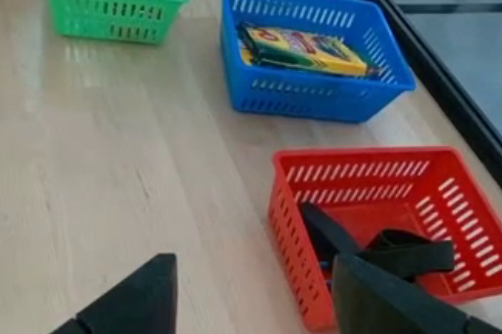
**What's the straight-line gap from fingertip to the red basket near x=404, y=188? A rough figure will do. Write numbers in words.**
three hundred ten millimetres

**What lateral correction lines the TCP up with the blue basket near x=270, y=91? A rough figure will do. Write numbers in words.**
right: thirty-two millimetres

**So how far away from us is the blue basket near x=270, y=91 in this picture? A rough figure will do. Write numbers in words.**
three hundred ninety-two millimetres

